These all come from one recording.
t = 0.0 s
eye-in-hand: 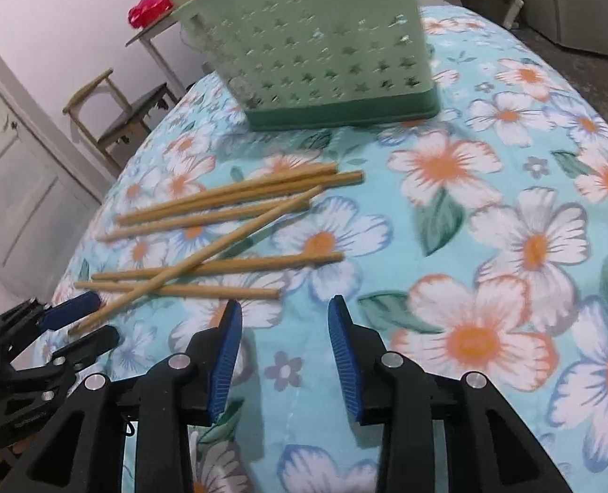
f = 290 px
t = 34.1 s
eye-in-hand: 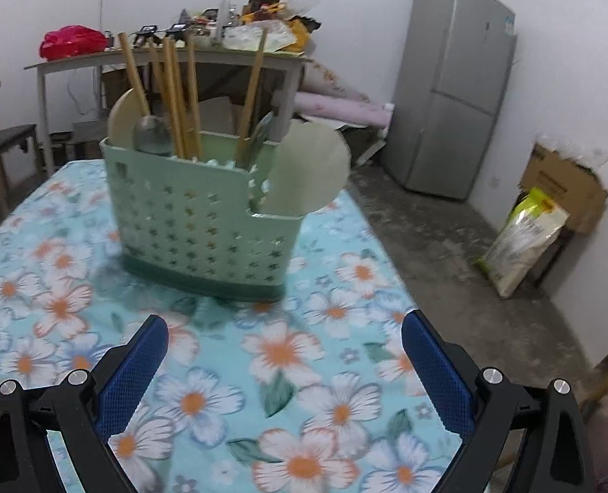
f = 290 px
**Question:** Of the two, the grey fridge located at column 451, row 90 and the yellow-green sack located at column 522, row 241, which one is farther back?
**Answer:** the grey fridge

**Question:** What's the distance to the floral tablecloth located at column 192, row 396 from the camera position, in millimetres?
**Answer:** about 181mm

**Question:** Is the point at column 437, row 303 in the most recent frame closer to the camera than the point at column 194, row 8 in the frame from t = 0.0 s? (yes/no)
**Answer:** no

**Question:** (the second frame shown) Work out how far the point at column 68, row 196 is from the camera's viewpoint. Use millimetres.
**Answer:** about 328mm

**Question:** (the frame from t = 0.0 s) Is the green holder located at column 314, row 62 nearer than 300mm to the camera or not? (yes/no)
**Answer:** yes

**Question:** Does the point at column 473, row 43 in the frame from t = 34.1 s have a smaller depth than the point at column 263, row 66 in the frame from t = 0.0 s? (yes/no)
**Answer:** no

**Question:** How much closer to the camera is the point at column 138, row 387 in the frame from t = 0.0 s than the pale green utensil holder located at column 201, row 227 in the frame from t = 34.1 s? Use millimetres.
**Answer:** 155mm

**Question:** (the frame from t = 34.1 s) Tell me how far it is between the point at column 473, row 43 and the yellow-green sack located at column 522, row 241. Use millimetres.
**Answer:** about 1306mm

